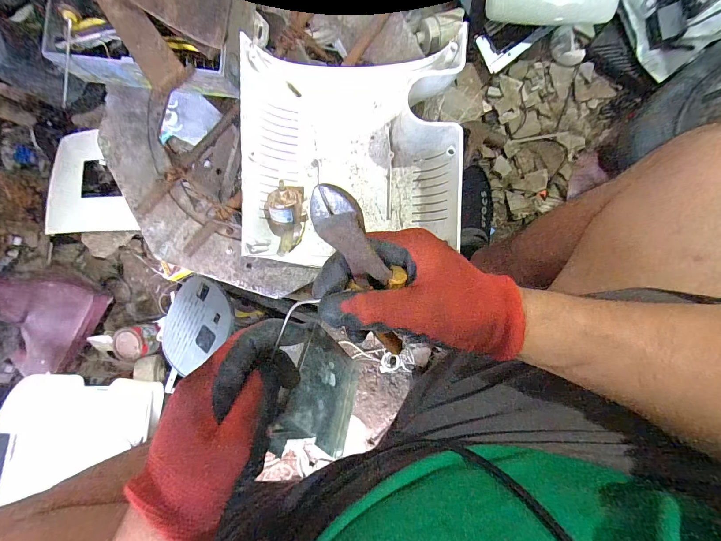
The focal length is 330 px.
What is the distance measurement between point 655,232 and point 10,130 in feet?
4.16

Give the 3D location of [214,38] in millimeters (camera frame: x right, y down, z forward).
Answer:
(-146, -231, 333)

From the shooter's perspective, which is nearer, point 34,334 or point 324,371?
point 324,371

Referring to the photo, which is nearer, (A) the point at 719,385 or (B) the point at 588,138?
(A) the point at 719,385

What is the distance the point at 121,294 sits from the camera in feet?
2.60

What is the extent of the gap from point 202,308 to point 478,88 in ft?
2.33

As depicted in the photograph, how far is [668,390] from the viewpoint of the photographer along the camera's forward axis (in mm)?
209

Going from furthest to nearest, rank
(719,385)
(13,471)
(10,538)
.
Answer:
(13,471), (10,538), (719,385)

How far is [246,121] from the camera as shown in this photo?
324 millimetres

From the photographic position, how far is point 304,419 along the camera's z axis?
29.5 centimetres

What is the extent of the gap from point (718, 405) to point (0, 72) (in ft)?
3.70

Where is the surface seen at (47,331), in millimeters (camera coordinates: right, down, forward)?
(-678, 132, 712)

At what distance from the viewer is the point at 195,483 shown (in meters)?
0.19

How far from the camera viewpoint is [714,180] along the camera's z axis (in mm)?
245

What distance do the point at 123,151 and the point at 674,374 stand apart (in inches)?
22.32

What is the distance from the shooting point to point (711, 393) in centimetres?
19.9

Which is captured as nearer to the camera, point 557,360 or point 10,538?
point 557,360

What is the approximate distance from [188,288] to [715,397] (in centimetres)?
68.9

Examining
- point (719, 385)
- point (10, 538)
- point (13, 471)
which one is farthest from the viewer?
point (13, 471)

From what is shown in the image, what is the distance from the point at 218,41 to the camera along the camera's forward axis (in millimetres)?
334

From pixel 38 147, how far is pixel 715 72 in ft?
4.70

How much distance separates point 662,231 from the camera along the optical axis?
0.27m

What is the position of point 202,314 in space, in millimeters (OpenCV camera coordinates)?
(-295, 82, 618)
